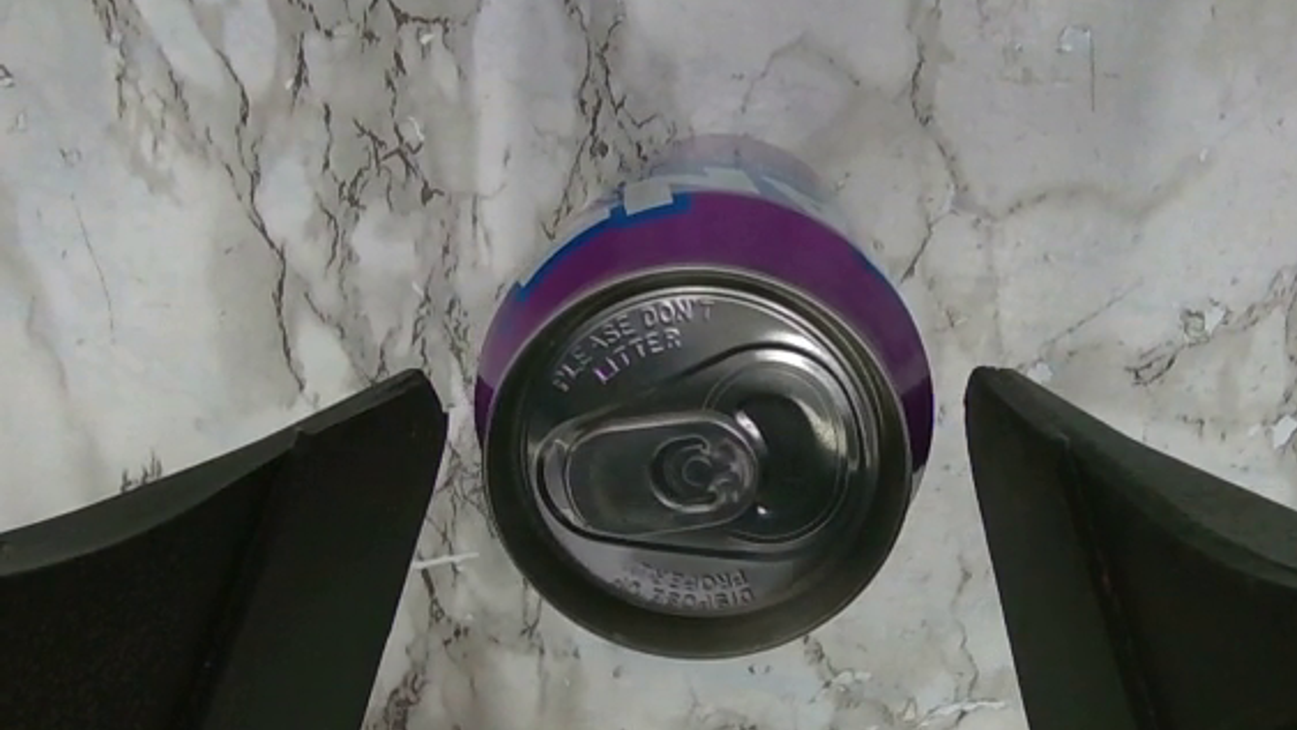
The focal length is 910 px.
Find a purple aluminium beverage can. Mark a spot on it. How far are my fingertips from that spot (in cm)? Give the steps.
Where the fingertips would meet: pixel (701, 389), depth ≈ 14.9 cm
Purple aluminium beverage can: pixel (703, 381), depth ≈ 11.1 cm
Forward = object depth - fingertip depth = 11.1 - 14.9 = -3.8 cm
Right of the fingertips ≈ 0.2 cm
Down from the fingertips ≈ -0.6 cm
Total distance = √(forward² + right² + down²) = √((-3.8)² + 0.2² + (-0.6)²) = 3.9 cm
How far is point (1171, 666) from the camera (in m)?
0.08
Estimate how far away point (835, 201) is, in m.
0.22
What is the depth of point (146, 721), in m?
0.08
